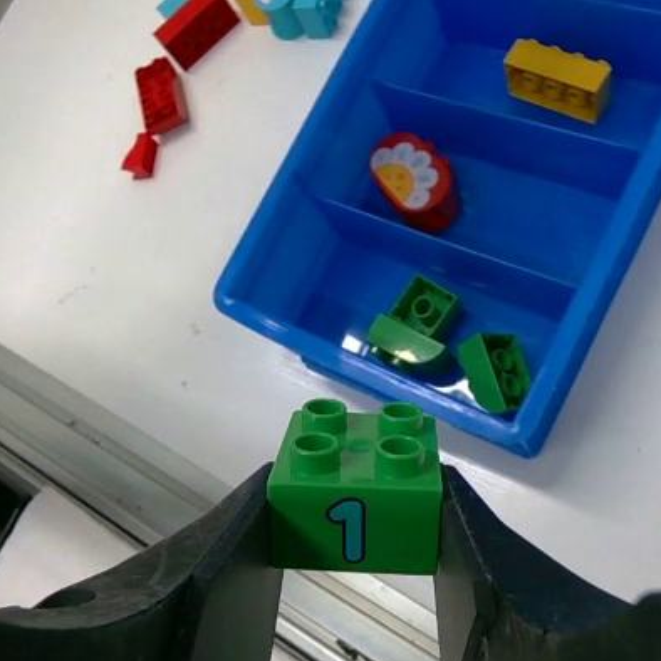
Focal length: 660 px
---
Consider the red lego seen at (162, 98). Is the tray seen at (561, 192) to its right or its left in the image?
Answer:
right
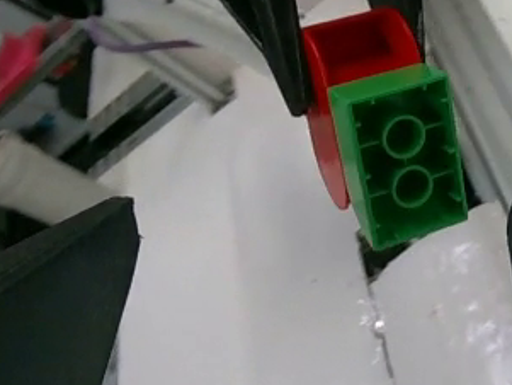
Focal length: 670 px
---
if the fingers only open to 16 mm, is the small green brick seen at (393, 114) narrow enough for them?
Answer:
no
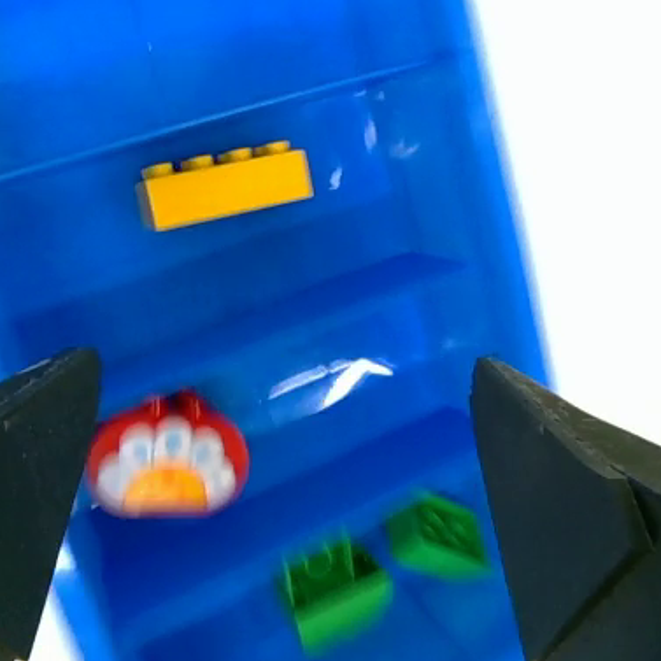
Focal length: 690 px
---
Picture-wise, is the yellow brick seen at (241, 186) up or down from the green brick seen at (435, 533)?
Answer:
up
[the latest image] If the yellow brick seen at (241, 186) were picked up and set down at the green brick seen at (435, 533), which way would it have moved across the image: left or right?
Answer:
right
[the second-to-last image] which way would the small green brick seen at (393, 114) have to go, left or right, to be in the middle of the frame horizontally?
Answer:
left
